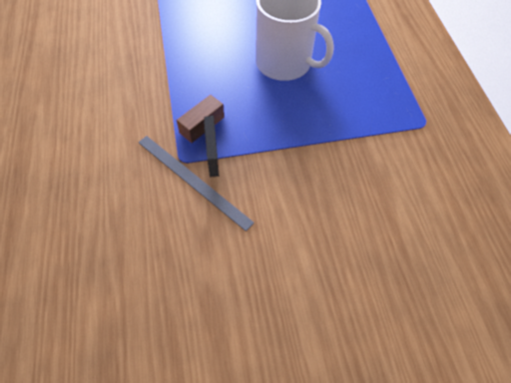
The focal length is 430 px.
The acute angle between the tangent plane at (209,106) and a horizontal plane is 1 deg.
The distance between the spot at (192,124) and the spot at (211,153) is 6.2 cm.
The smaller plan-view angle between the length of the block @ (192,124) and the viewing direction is 41 deg.
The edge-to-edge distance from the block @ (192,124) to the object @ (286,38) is 10.1 cm.
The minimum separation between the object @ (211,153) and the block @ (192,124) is 0.4 cm.
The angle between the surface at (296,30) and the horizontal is 90 deg.
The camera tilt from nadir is 30 deg.
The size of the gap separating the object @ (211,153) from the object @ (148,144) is 0.9 cm.
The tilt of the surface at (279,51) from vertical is 0 deg.
